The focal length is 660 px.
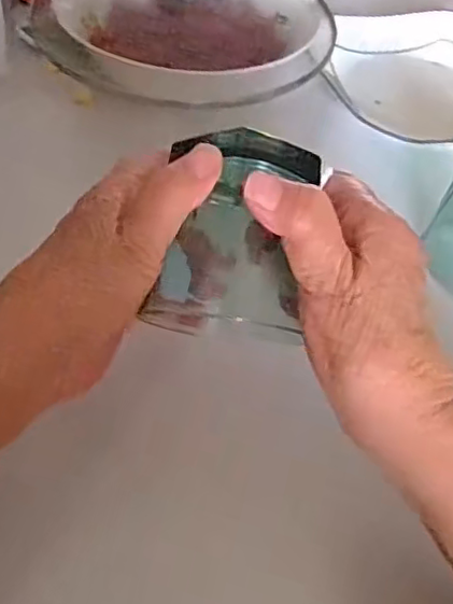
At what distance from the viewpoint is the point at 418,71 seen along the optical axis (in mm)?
559

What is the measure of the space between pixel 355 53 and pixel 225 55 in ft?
0.432

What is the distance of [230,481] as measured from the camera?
1.175 feet

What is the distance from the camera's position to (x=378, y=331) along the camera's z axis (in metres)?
0.239

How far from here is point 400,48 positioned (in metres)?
0.569

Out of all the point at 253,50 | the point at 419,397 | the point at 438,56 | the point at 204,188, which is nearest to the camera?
the point at 419,397

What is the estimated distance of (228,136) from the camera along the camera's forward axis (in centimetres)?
27.5

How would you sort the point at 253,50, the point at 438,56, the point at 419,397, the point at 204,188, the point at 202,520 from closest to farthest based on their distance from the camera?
the point at 419,397 → the point at 204,188 → the point at 202,520 → the point at 253,50 → the point at 438,56

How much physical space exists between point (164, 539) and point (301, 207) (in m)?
0.195

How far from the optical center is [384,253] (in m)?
0.250

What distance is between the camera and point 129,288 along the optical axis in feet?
0.830

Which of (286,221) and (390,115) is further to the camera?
(390,115)

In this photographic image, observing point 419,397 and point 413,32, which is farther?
point 413,32

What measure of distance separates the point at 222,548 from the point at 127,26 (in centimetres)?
37.3

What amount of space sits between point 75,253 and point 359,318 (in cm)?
10.7

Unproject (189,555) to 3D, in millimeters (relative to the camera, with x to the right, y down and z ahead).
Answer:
(-19, 128, 349)

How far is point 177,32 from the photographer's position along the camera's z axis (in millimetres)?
498

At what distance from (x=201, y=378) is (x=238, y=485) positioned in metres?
0.059

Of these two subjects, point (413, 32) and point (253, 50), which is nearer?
point (253, 50)

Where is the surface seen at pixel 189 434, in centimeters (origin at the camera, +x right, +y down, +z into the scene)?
(-2.0, 6.9, 35.7)

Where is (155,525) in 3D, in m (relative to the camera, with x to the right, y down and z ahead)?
(-0.037, 0.113, 0.347)

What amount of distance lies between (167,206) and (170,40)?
294 millimetres

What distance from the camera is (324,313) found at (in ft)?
0.803
